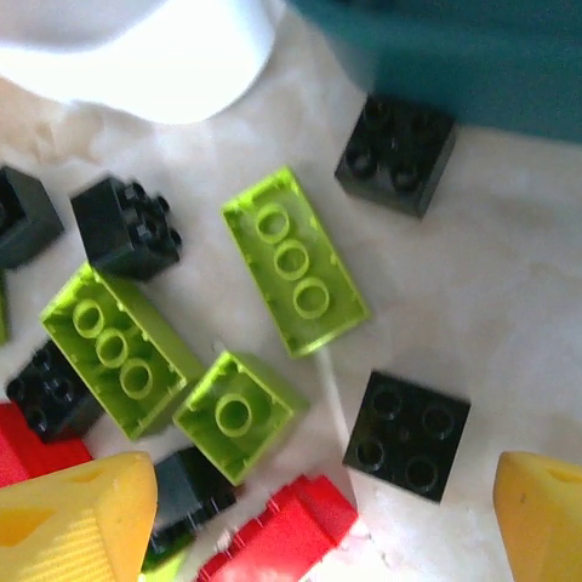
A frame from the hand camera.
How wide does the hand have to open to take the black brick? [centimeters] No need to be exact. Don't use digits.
three centimetres
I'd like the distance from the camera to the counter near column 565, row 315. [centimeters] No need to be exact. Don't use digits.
sixteen centimetres
